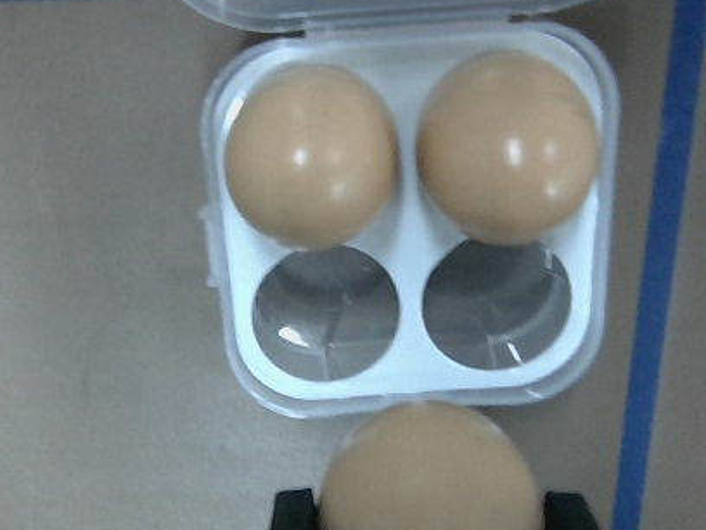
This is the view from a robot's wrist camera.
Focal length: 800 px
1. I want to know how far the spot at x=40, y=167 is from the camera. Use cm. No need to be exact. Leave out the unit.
23
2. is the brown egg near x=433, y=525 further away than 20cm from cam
no
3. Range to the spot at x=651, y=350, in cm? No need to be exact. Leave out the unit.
25
